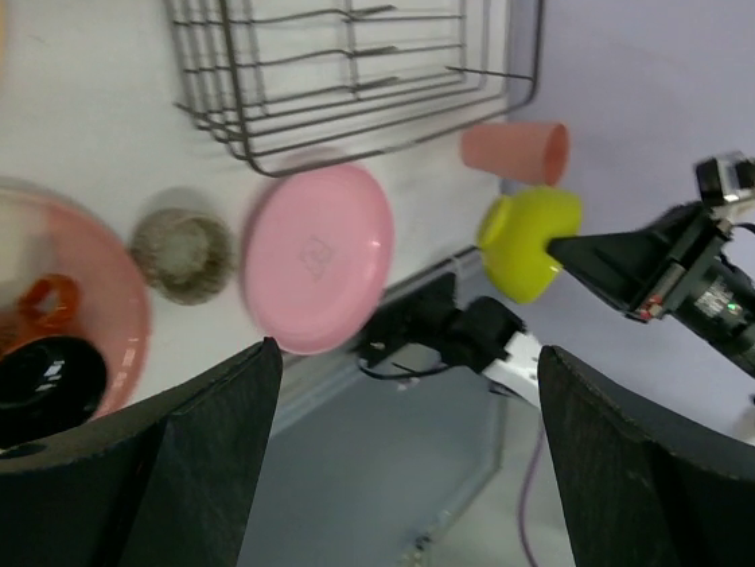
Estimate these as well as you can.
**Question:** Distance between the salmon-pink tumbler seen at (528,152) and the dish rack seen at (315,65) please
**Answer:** Estimated: 28.8 centimeters.

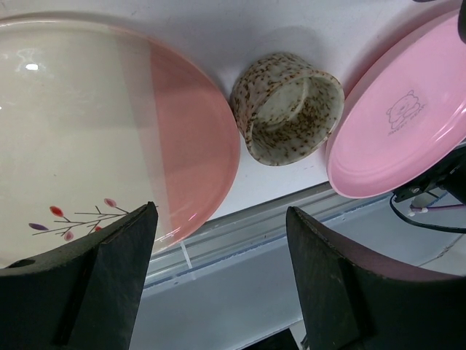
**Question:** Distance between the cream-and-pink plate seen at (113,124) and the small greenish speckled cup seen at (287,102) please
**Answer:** Estimated: 12.4 centimeters.

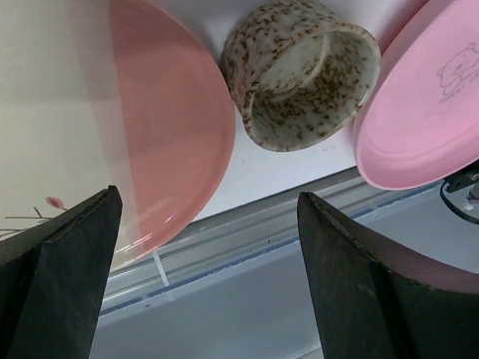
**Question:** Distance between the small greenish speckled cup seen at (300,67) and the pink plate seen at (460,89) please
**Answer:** Estimated: 16.0 centimeters.

